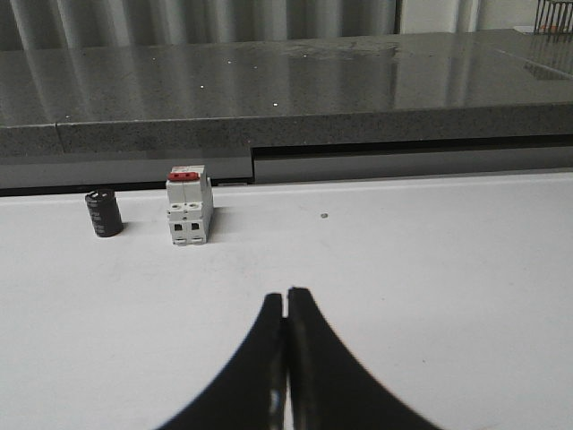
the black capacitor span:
52 millimetres.
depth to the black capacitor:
467 millimetres.
